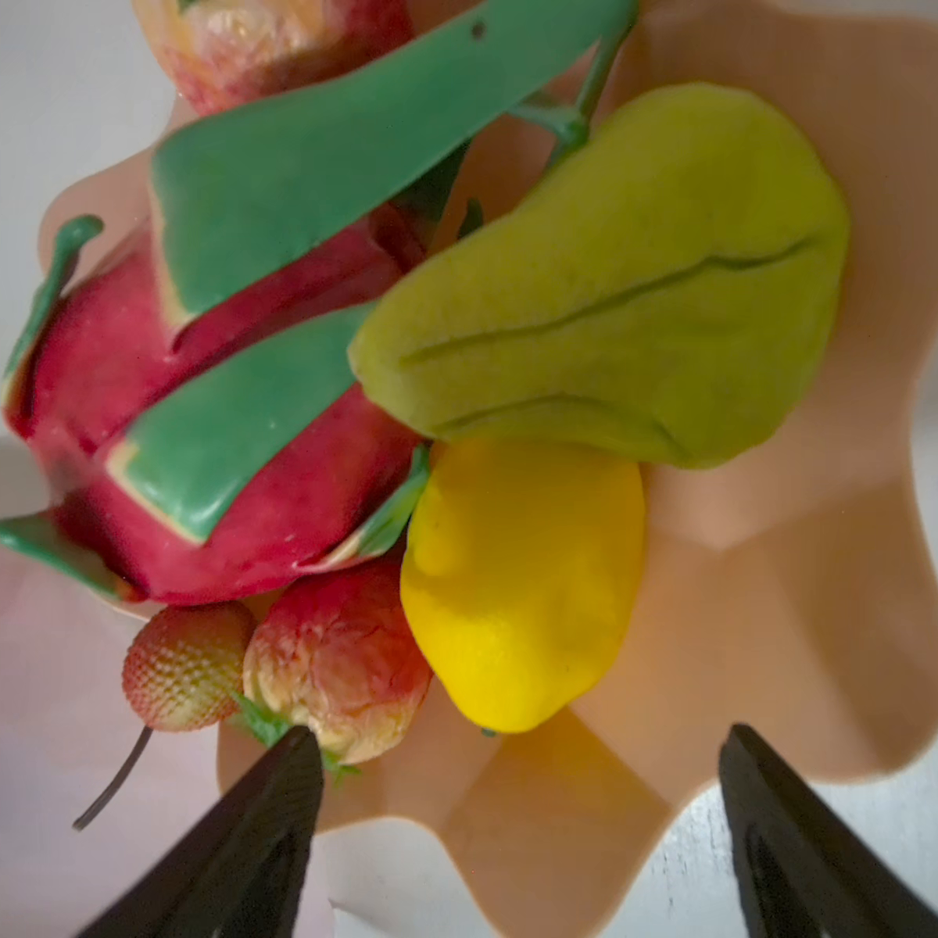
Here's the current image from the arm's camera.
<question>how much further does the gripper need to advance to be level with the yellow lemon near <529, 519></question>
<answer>0.04 meters</answer>
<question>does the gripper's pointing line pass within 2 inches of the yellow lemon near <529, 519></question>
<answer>yes</answer>
